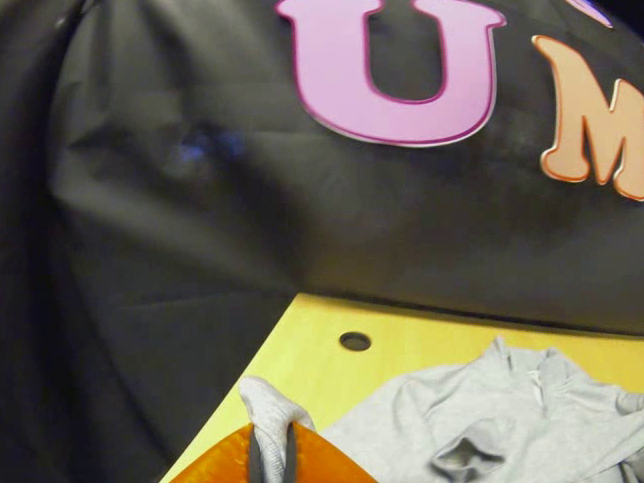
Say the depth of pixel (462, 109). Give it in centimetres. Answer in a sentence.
In this image, the depth of pixel (462, 109) is roughly 39.8 centimetres.
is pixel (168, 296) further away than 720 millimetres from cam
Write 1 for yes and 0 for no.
0
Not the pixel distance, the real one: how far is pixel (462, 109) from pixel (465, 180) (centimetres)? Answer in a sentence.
The distance separating pixel (462, 109) and pixel (465, 180) is roughly 12.2 centimetres.
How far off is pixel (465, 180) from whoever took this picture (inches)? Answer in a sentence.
Pixel (465, 180) sits 17.5 inches from the camera.
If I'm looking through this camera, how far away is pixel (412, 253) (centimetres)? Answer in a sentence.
Pixel (412, 253) appears at a camera distance of 51.5 centimetres.
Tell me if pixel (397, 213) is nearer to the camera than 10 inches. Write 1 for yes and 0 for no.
0
